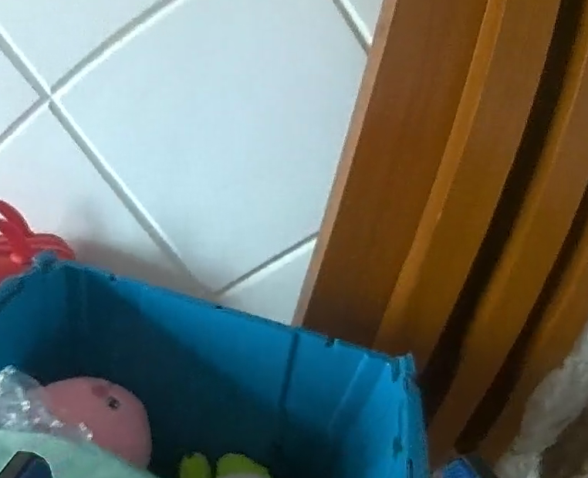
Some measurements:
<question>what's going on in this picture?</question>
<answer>a blue bin with a pink round thing and some other soft-looking items inside sits by a white tiled wall, next to some brown wooden panels.</answer>
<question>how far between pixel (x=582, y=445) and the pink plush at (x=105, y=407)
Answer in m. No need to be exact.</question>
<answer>0.96</answer>
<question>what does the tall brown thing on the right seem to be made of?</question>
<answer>looks like wood</answer>
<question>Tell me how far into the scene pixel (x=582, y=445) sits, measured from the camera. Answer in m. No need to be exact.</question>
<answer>0.83</answer>
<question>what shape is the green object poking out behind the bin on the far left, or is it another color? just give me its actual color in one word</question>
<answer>red</answer>
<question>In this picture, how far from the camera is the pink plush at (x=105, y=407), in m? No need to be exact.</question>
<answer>0.43</answer>
